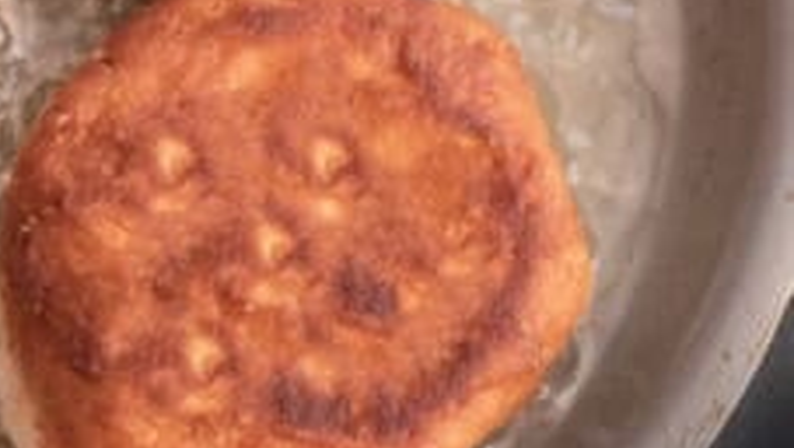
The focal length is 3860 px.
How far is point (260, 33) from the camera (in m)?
0.585
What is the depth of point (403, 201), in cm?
58.0
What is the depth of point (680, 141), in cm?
61.1
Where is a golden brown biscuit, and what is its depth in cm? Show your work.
Pixel: (285, 253)
Edge pixels: (12, 428), (529, 92)
Apparent size = sqrt((529 - 12)^2 + (428 - 92)^2) = 617 px
Actual size ≈ 9.2 cm
Distance = focal length * actual size / apparent size = 3860 * 9.2 / 617 = 57.6 cm
